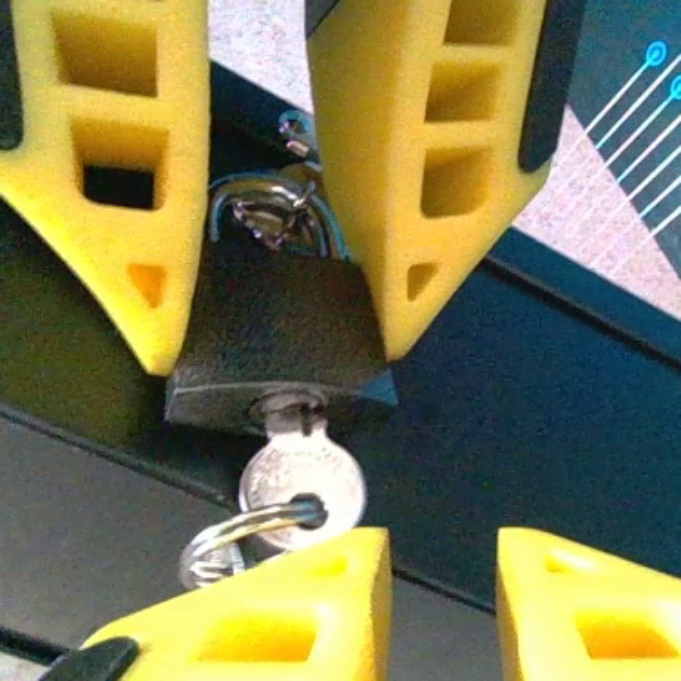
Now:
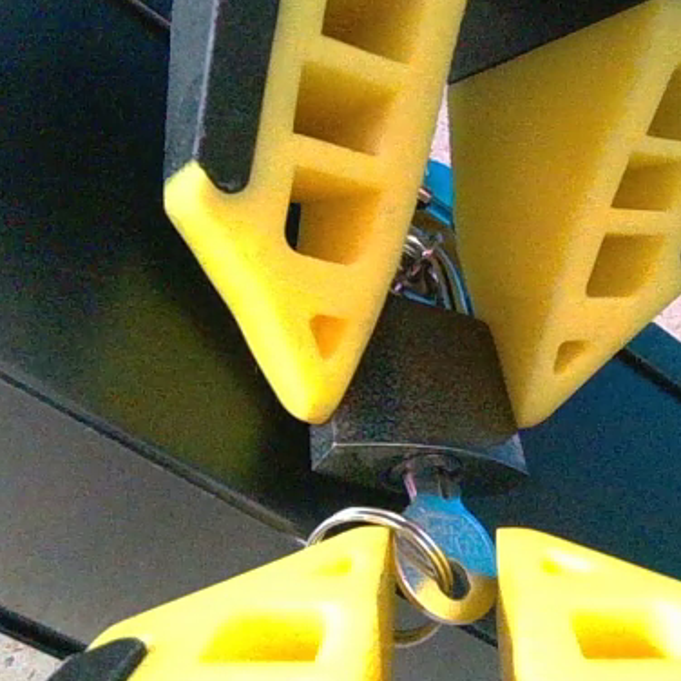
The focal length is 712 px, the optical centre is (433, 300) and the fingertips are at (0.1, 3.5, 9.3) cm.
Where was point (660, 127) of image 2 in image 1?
[467, 36]
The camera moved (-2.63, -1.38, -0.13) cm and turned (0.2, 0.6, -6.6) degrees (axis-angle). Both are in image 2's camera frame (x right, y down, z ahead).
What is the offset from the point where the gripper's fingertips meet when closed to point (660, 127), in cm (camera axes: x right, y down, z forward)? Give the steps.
Match in image 1: (467, 36)
Lens distortion: small
With the camera's turn undone = (467, 36) rotated by (-0.2, -0.6, 6.6) degrees = (489, 44)
Disparity in x = 489 − 660 = -171 px
Pixels from centre = 489 − 433 = 56 px
Depth = (focal length × move right − pixels from centre × move ahead) ÷ disparity = (712 × (-2.63) − 56 × (-0.13)) ÷ (-171) = (-1872.56 − (-7.28)) ÷ (-171) = -1865.28 ÷ (-171) = 10.9 cm
Right of the camera = (x − centre x) × depth ÷ focal length = (660 − 433) × 10.9 ÷ 712 = 3.5 cm
Down from the camera = (y − centre y) × depth ÷ focal length = (127 − 300) × 10.9 ÷ 712 = -2.6 cm
Offset = (right, down, depth) − fingertips = (3.5, -2.6, 10.9) − (0.1, 3.5, 9.3) = (3.4, -6.1, 1.6) cm
Would the fingertips close on that exact spot? no
